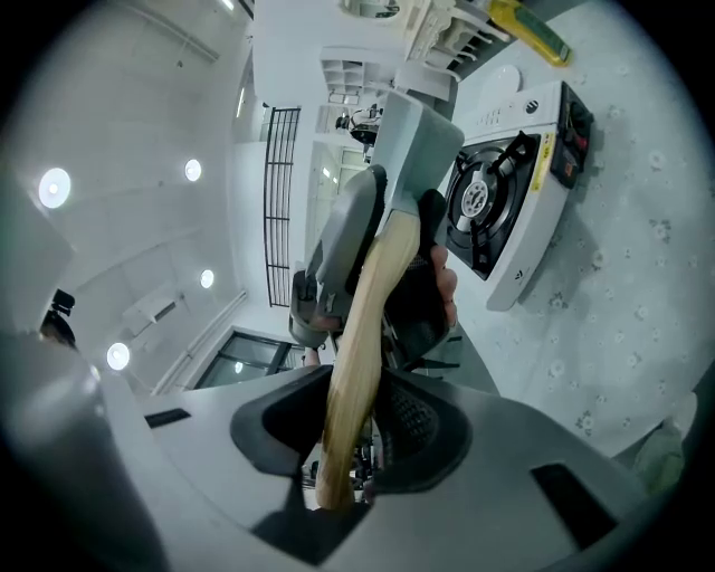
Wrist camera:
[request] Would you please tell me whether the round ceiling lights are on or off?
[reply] The round ceiling lights are on.
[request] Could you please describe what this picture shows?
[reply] A fisheye view from a gripper shows its jaws around the wooden handle of a grey object, with a second gripper nearby and a portable stove on a pale floral surface in a bright white room.
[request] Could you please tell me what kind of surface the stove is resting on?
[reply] A pale surface with a floral pattern
[request] Tell me the distance from the camera to the wooden handle at x=355, y=334. Answer in centimetres. Round it. Reply in plain English.
[reply] Close to 8 centimeters.
